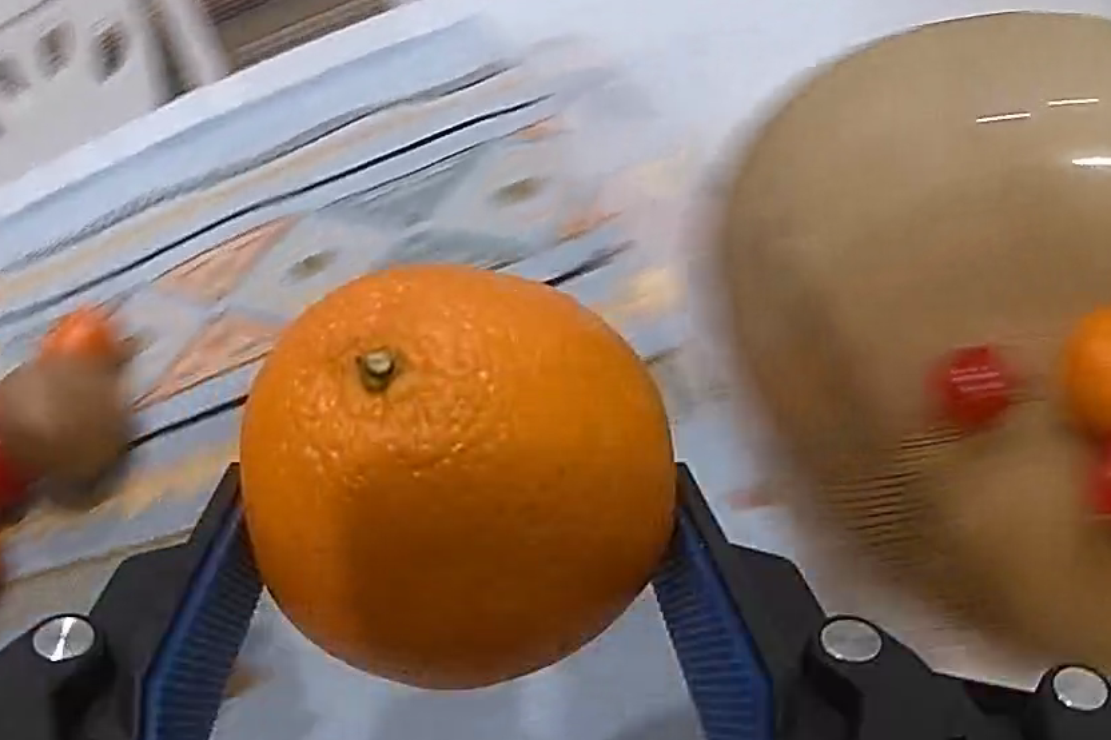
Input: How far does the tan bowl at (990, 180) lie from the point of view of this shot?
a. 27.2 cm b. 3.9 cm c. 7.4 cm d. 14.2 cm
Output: a
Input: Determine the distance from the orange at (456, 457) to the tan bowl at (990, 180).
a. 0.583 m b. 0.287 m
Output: b
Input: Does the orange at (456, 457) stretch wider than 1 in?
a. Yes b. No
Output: a
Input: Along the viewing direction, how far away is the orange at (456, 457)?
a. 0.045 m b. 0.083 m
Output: b
